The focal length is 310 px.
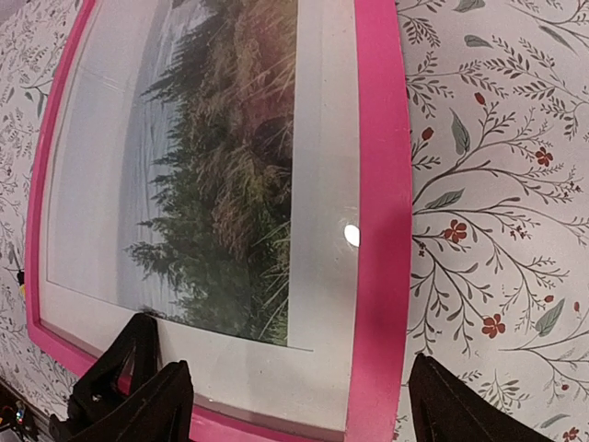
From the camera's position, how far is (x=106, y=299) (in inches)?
8.13

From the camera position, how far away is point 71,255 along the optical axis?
0.23 m

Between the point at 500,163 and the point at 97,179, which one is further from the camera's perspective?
the point at 97,179

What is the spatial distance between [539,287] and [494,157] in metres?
0.10

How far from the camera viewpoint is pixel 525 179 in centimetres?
17.8

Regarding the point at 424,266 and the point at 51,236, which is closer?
the point at 424,266

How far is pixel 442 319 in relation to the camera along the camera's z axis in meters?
0.19

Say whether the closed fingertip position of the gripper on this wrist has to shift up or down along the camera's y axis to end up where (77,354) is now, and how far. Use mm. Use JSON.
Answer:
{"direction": "down", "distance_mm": 57}

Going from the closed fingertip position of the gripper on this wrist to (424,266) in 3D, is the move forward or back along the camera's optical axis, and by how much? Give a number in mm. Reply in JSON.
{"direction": "forward", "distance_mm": 102}

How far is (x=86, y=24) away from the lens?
0.822ft

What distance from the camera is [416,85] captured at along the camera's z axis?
7.70 inches

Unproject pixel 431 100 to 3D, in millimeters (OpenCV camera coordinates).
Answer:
(94, -82, 193)

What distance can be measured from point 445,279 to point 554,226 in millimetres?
94

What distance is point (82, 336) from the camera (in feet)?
0.67

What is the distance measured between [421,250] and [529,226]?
0.08 m

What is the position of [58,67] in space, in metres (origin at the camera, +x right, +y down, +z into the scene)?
(-0.259, -0.165, 0.246)

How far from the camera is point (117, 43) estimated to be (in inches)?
9.44

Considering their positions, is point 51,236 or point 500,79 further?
point 51,236

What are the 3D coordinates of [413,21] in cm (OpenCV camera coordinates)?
(8.9, -15.0, 19.4)

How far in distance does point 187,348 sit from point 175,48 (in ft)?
0.73

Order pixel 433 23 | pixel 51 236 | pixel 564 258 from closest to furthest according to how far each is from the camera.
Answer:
pixel 564 258
pixel 433 23
pixel 51 236

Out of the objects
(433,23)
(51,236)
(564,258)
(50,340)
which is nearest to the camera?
(564,258)

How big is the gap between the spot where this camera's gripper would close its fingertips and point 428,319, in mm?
136

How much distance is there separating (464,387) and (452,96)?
0.19 metres

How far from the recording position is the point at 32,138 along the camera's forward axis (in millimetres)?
298

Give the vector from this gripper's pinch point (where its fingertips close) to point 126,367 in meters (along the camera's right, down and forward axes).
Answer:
(-0.116, 0.048, 0.081)

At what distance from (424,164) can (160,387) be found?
0.19 m
